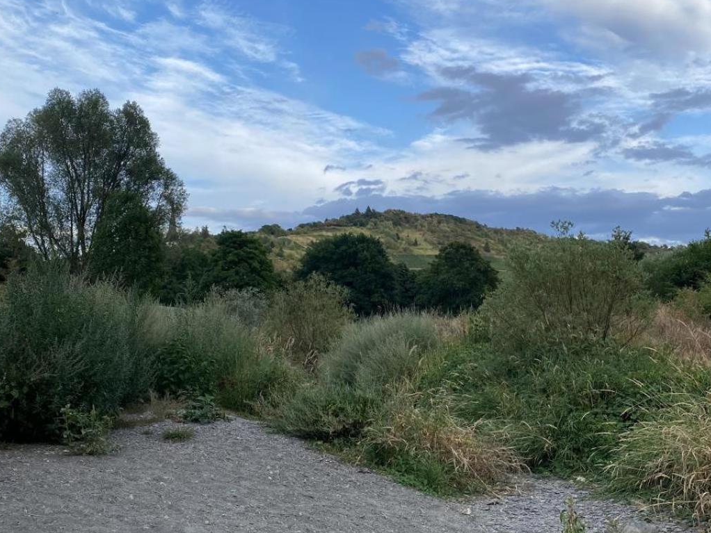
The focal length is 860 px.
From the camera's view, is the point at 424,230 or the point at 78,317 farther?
the point at 424,230

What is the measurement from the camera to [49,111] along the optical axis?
40498 mm

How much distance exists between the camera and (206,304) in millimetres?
13688

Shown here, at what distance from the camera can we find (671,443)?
23.7 ft

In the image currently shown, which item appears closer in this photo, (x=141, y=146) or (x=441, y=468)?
(x=441, y=468)

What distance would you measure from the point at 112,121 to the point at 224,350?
33.1 meters

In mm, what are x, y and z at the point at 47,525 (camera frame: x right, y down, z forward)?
(-1781, 1505, 5066)

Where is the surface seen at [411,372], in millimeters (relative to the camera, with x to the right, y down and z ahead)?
(738, 1389, 11253)

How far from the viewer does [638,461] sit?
24.4 ft

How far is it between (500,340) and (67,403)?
5560 millimetres

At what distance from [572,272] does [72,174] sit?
1365 inches

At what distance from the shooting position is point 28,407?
7.35 meters

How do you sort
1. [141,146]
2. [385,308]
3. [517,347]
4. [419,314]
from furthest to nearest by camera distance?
[141,146], [385,308], [419,314], [517,347]

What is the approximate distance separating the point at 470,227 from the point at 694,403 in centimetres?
5157

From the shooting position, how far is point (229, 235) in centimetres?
3183

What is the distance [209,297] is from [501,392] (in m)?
6.96

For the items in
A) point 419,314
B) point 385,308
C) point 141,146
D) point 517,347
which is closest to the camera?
point 517,347

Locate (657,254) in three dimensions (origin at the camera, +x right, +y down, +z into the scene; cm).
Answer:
(820, -32, 2296)

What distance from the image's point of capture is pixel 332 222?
6235cm

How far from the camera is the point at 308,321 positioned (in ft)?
48.3

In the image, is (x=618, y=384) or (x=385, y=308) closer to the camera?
(x=618, y=384)

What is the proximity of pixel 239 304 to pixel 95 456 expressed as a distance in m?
9.74

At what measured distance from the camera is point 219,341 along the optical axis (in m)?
11.2
